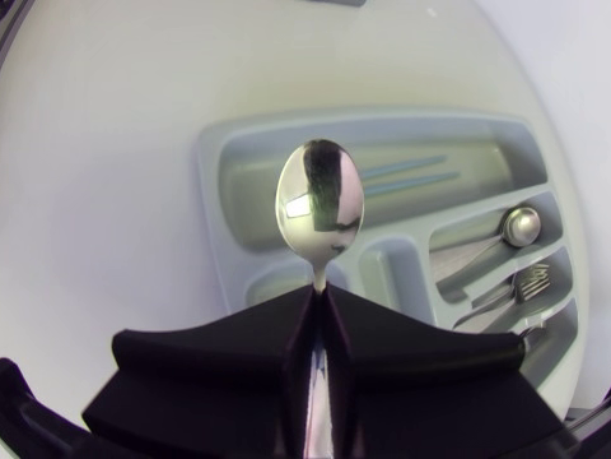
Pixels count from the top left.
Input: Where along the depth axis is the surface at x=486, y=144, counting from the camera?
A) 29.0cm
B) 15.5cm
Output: A)
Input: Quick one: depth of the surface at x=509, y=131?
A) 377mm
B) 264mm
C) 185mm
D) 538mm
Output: B)
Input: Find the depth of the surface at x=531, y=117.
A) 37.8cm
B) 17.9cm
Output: A)
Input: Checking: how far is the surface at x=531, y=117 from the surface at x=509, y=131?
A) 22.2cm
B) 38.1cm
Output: A)
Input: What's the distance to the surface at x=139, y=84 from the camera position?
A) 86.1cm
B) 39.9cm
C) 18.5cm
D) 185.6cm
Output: C)
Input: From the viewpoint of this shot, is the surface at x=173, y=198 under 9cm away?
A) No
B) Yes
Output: A)
